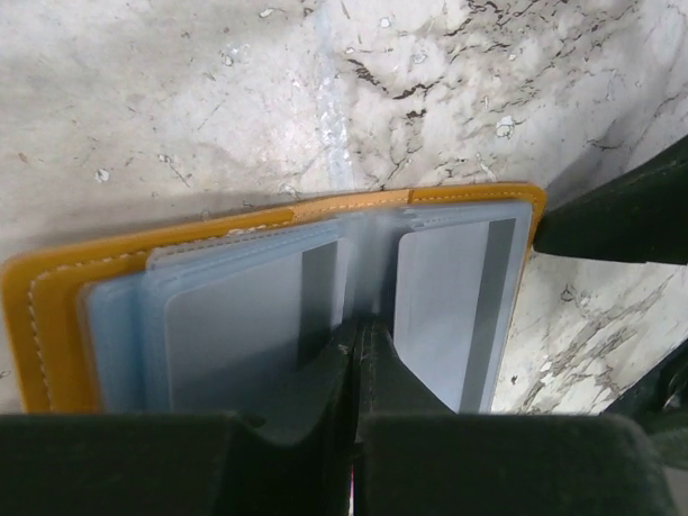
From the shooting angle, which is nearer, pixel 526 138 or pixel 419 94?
pixel 419 94

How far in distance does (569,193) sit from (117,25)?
0.542 ft

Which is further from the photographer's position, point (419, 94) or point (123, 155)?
point (419, 94)

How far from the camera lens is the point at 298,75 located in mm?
114

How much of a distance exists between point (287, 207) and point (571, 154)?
0.394ft

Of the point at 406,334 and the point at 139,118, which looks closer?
the point at 139,118

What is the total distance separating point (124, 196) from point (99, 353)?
0.032m

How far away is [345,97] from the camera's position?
0.123 metres

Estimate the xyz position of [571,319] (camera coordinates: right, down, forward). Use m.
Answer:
(0.113, 0.031, 0.231)

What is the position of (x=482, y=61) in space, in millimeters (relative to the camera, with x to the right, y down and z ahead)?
(41, -58, 141)

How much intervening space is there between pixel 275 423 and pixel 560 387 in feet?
0.744

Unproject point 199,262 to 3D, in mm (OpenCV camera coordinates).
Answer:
(-30, 1, 105)

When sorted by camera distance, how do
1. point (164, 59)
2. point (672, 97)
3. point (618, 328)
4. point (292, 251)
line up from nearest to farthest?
point (164, 59) → point (292, 251) → point (672, 97) → point (618, 328)

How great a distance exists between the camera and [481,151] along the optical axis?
0.508 feet

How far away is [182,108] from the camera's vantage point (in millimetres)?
104

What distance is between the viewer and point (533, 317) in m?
0.211

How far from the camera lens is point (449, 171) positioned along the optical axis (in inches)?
5.93

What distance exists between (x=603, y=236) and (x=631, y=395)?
0.215 metres

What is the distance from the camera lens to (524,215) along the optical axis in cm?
16.1

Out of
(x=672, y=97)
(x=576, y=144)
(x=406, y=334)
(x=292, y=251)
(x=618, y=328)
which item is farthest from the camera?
(x=618, y=328)

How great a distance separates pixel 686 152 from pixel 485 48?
0.076 meters

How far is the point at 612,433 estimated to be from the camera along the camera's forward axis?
0.032m

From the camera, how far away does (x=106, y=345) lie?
9.8 cm
